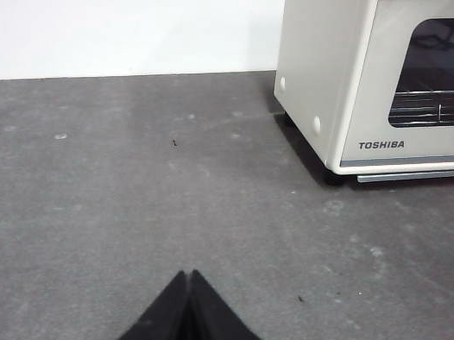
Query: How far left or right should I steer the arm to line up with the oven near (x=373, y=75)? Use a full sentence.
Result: Seen from the wrist camera, the oven near (x=373, y=75) is offset from the fingertips by 0.144 m to the right.
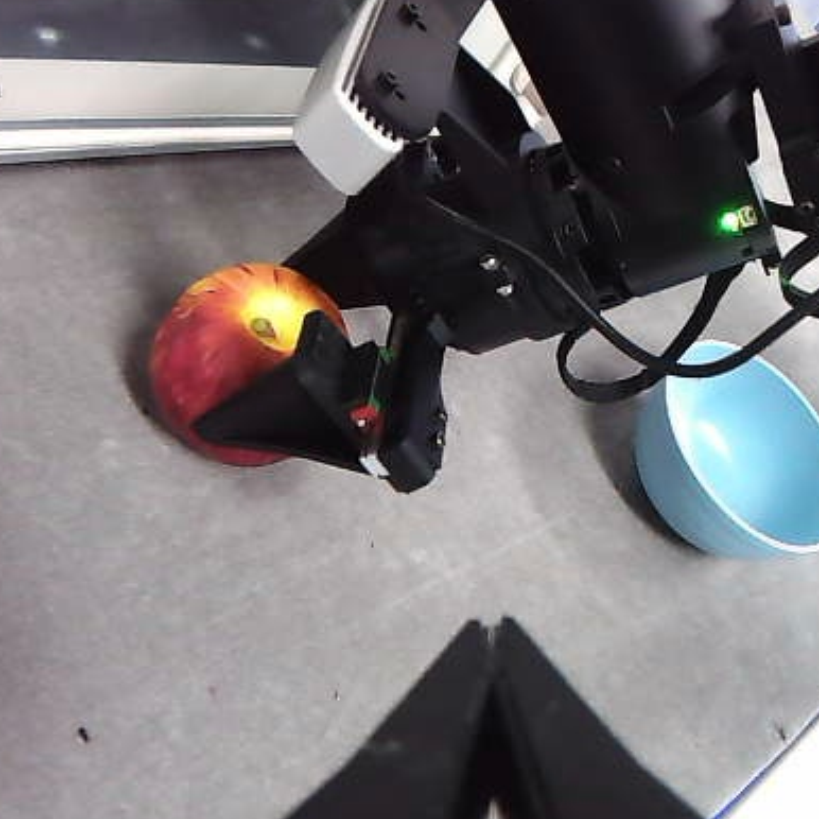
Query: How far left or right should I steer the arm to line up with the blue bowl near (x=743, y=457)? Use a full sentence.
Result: Seen from the wrist camera, the blue bowl near (x=743, y=457) is offset from the fingertips by 0.140 m to the right.
